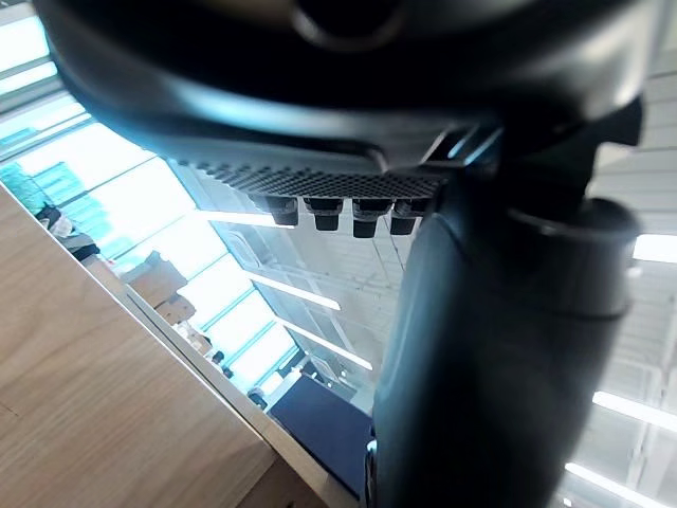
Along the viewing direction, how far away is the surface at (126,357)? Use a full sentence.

Relative to the camera, the surface at (126,357) sits at a depth of 23.8 cm.

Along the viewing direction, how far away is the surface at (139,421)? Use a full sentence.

Relative to the camera, the surface at (139,421) sits at a depth of 24.2 cm.

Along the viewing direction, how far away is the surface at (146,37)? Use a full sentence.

Relative to the camera, the surface at (146,37) sits at a depth of 3.8 cm.

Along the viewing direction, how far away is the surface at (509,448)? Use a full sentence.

Relative to the camera, the surface at (509,448) sits at a depth of 4.9 cm.

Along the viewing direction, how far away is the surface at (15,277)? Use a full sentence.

Relative to the camera, the surface at (15,277) sits at a depth of 20.3 cm.

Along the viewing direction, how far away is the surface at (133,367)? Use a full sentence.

Relative to the camera, the surface at (133,367) sits at a depth of 24.1 cm.

